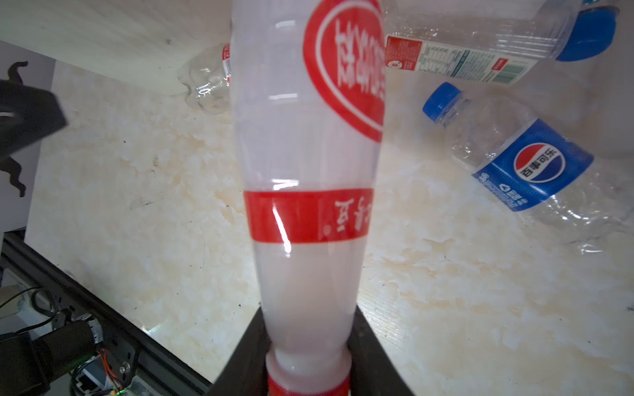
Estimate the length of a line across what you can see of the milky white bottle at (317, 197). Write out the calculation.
Real size ≈ 3.8 cm
Edges: (244, 198), (372, 197)
Apparent size = √((372 - 244)² + (198 - 197)²) = 128 px
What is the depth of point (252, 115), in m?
0.06
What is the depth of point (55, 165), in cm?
41.4
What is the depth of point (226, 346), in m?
0.30
